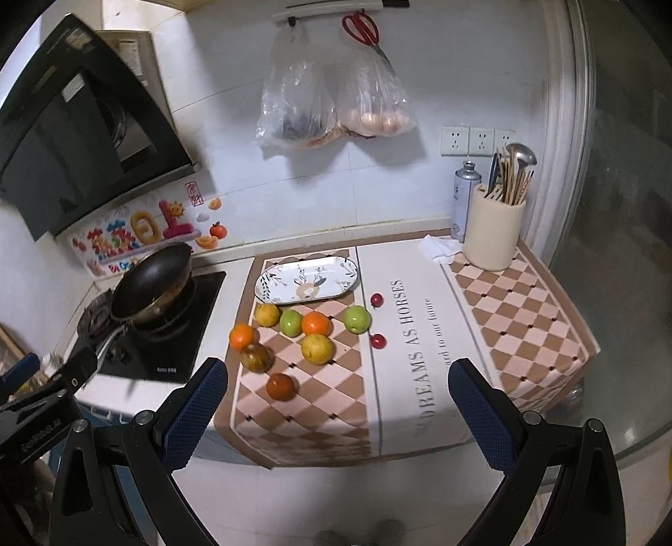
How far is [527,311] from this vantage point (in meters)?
0.52

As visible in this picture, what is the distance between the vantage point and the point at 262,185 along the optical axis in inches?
28.27

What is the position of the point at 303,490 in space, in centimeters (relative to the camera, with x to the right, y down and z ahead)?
(-14.4, 93.1, 87.2)

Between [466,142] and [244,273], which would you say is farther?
[244,273]

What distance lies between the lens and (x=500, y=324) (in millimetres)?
518

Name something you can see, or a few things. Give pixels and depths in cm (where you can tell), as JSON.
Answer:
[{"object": "glass door", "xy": [633, 250]}, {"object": "crumpled tissue", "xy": [438, 248], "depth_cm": 72.6}, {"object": "utensil holder", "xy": [495, 232], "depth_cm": 57.6}, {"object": "spray can", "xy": [465, 198], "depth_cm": 66.2}, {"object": "fruits", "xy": [316, 348], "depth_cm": 49.8}]

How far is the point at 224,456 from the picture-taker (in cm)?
80.7

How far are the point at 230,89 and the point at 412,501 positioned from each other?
1.54 metres

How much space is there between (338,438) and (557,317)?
587 mm

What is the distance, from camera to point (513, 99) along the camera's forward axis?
525 mm

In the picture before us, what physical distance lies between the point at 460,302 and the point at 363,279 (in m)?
0.25

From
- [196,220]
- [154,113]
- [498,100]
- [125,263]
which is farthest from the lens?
[125,263]

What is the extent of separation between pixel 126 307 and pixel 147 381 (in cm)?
24.4

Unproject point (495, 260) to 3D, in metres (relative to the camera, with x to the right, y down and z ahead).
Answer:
(0.418, -0.036, 0.620)

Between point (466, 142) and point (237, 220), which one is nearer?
point (466, 142)

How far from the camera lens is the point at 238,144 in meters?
0.63

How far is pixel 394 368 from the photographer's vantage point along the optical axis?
0.49 metres

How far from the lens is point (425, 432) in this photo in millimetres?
468
